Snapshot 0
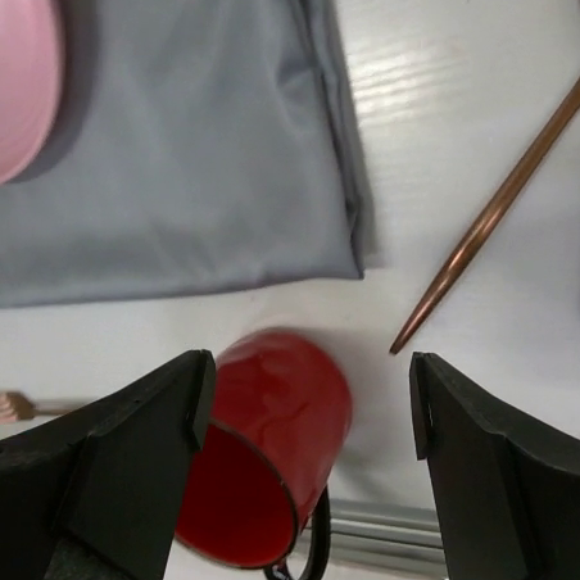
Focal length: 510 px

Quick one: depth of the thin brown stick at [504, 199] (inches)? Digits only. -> 8.0
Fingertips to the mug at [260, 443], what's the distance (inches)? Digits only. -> 2.7
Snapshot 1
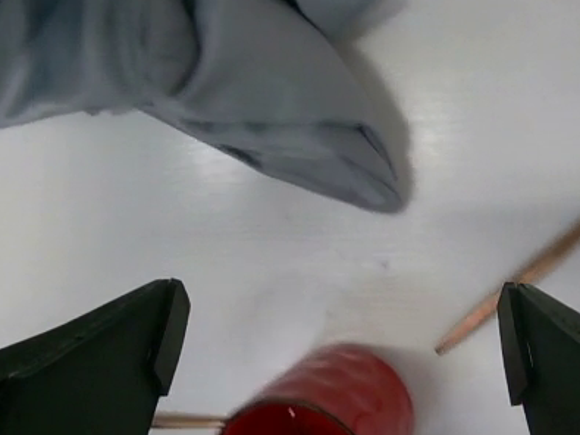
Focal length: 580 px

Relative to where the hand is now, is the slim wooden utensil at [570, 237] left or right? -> right
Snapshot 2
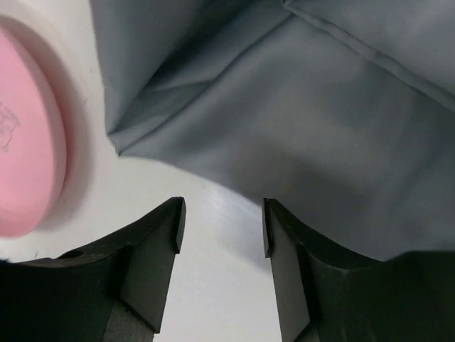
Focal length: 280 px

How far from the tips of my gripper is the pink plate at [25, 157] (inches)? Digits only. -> 8.9
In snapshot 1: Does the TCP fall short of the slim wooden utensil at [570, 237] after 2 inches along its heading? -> Yes
